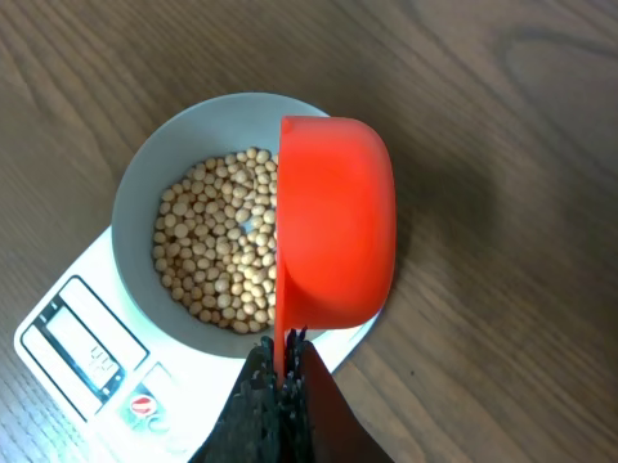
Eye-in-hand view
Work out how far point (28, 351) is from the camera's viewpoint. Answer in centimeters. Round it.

about 23 cm

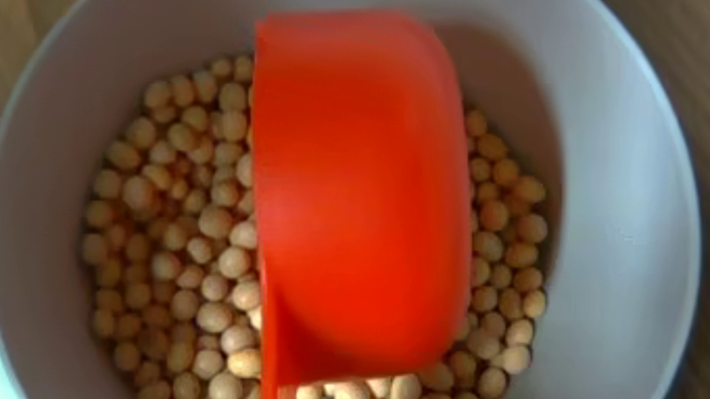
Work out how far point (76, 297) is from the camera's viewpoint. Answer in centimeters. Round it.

about 13 cm

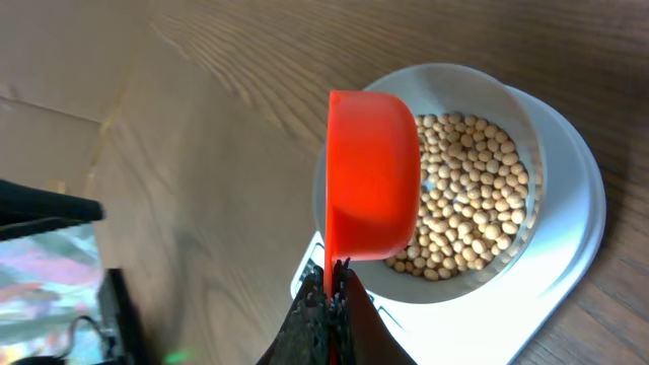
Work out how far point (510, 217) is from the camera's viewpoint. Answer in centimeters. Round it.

about 16 cm

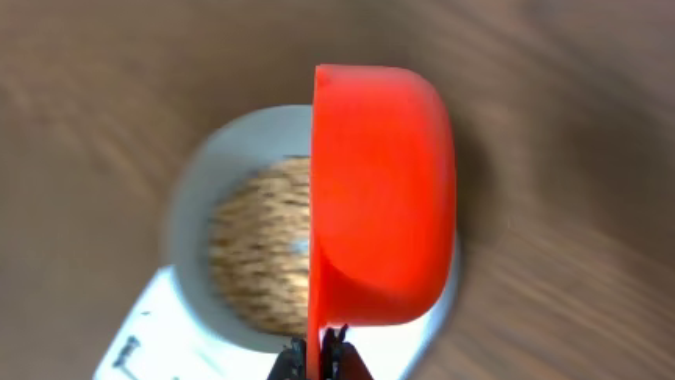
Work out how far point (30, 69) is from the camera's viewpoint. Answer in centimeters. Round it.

about 42 cm

